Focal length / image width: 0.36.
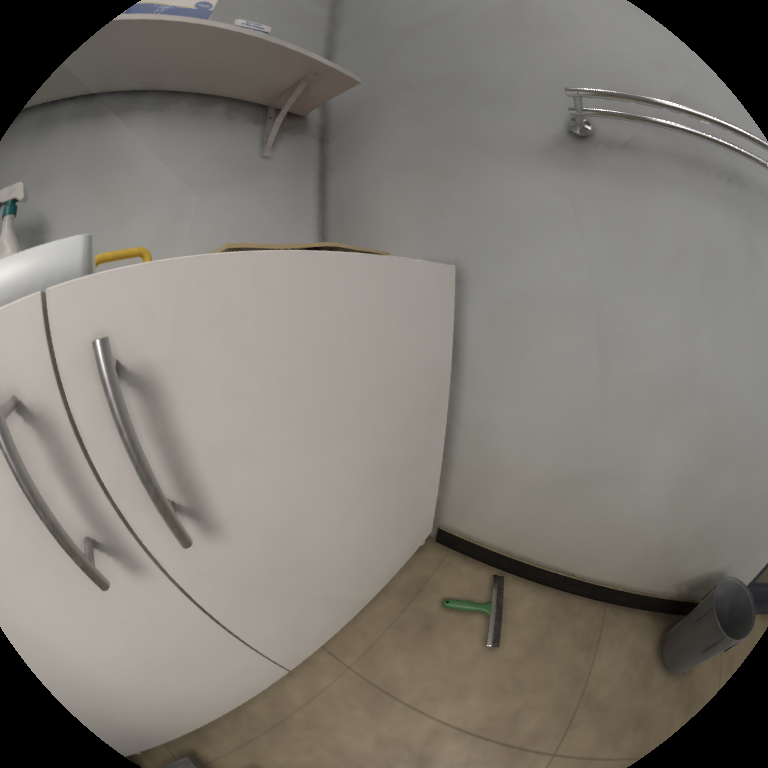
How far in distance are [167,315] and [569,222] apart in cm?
60.0

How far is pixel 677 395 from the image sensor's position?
308 millimetres

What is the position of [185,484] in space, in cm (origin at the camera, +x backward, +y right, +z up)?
(-18.6, -17.5, -8.9)

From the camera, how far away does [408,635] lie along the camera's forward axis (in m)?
0.511

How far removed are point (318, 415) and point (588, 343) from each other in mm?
490

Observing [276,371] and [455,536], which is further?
[455,536]

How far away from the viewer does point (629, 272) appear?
32.2cm

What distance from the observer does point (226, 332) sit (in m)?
0.199

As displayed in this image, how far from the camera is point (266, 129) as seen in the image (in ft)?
1.538

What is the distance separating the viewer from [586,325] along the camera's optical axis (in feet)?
1.343

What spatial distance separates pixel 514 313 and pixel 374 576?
659mm

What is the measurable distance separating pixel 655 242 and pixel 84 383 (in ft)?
2.472

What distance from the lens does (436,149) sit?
456 millimetres

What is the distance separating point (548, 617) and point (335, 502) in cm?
75.5

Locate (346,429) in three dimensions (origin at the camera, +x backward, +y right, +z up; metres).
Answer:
(-0.350, -0.049, -0.059)

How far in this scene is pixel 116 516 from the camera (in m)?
0.130

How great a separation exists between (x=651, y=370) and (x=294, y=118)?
1107 millimetres

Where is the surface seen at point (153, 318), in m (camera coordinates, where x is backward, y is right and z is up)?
(-0.146, -0.168, 0.048)

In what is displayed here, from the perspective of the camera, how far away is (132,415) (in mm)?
143

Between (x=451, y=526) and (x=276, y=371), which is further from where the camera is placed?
(x=451, y=526)

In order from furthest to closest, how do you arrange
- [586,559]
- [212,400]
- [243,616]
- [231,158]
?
[586,559], [231,158], [243,616], [212,400]

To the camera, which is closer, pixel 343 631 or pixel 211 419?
pixel 211 419

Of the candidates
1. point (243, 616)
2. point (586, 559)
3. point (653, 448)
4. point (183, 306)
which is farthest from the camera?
point (586, 559)
